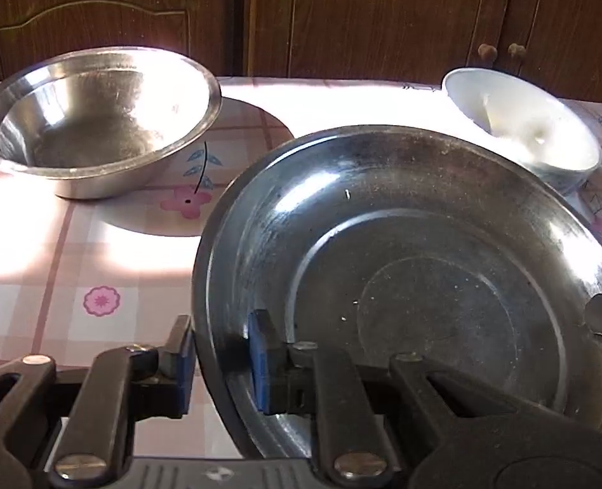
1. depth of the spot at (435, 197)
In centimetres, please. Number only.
22.8
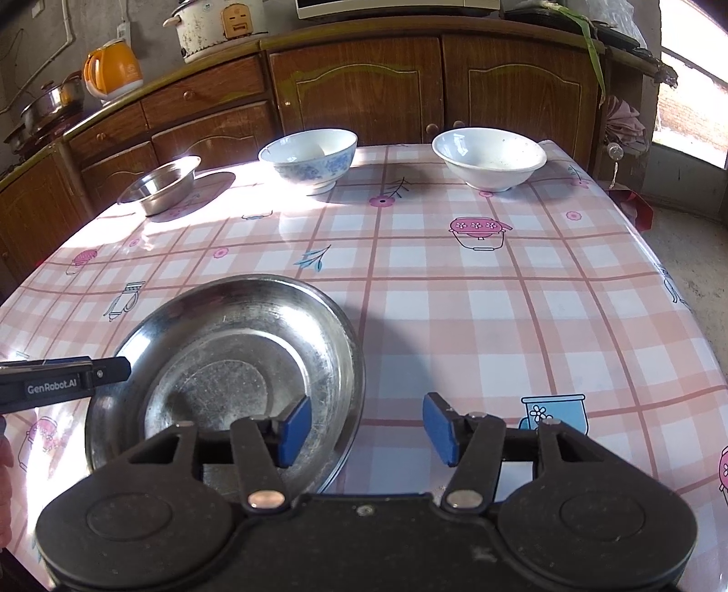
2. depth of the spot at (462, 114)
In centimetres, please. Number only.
61.8
